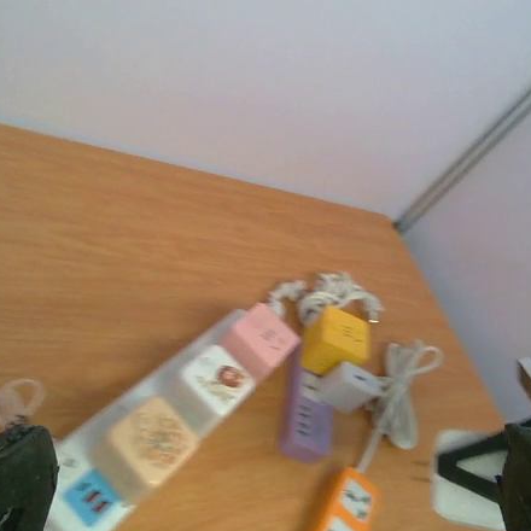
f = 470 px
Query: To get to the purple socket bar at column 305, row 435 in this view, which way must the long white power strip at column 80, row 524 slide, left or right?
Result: right
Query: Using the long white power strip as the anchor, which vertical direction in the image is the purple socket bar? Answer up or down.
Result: up
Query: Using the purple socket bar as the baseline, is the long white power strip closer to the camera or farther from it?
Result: closer
